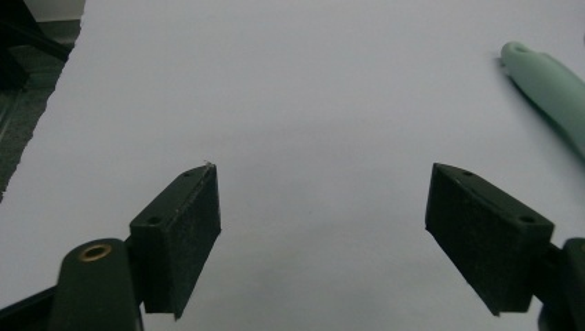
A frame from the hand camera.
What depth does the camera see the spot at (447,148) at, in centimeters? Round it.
18 cm
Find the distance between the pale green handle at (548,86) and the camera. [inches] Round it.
8 in
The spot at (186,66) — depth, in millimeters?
221 mm
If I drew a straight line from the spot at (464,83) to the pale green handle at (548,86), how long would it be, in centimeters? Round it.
5 cm
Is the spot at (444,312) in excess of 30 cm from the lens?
no
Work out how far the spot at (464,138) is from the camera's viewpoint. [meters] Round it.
0.19 m
